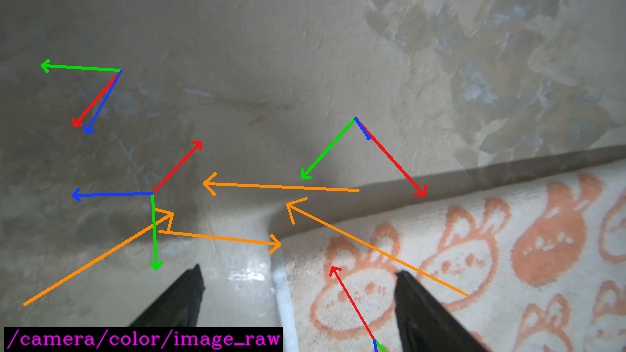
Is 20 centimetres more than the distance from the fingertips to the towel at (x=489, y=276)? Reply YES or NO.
YES.
